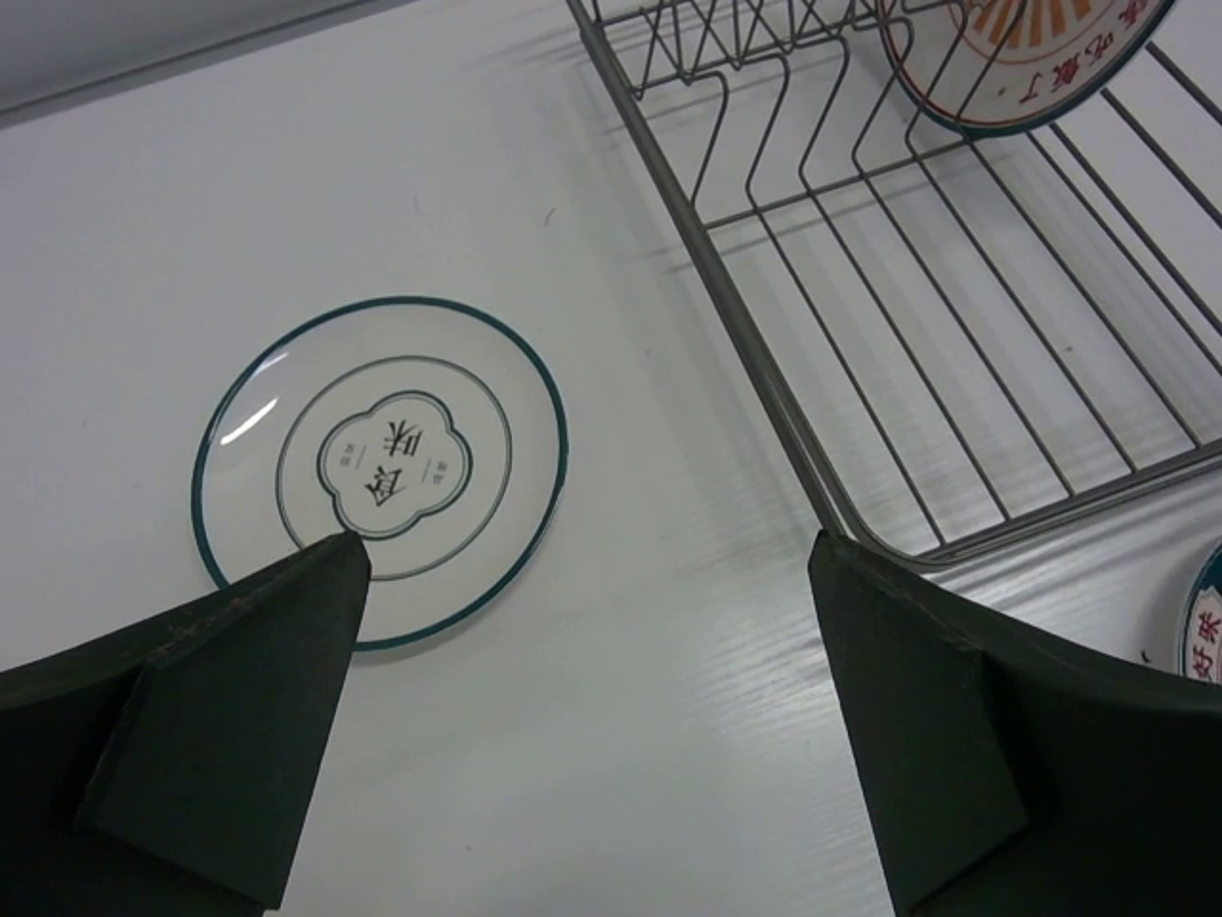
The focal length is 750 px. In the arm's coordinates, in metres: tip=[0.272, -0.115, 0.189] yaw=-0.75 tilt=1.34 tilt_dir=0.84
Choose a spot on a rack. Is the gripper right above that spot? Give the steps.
Rack: at (978, 335)
Where the gripper would land: (634, 701)
Gap right in the image ≈ 0.175 m
Gap up in the image ≈ 0.170 m
Image right, in the arm's axes = (cos(yaw), sin(yaw)) = (cos(-0.75), sin(-0.75)) = (0.732, -0.682)
Image up, in the arm's axes = (-sin(yaw), cos(yaw)) = (0.682, 0.732)
Move = gap right * image right + gap up * image up = 0.175 * (0.732, -0.682) + 0.170 * (0.682, 0.732) = (0.244, 0.005) m
Goal = tip + move = (0.272, -0.115) + (0.244, 0.005) = (0.516, -0.110) m
Distance to move = sqrt(0.244^2 + 0.005^2) = 0.244 m
Lined up (within 0.02 m)? 0.244 >= 0.02, so no
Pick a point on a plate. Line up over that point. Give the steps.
Plate: at (401, 421)
Where the gripper would land: (634, 701)
Gap right in the image ≈ -0.113 m
Gap up in the image ≈ 0.135 m
Image right, in the arm's axes = (cos(yaw), sin(yaw)) = (cos(-0.75), sin(-0.75)) = (0.732, -0.682)
Image up, in the arm's axes = (-sin(yaw), cos(yaw)) = (0.682, 0.732)
Move = gap right * image right + gap up * image up = -0.113 * (0.732, -0.682) + 0.135 * (0.682, 0.732) = (0.009, 0.176) m
Goal = tip + move = (0.272, -0.115) + (0.009, 0.176) = (0.281, 0.061) m
Distance to move = sqrt(0.009^2 + 0.176^2) = 0.176 m
Lined up to begin with (within 0.02 m)? 0.176 >= 0.02, so no
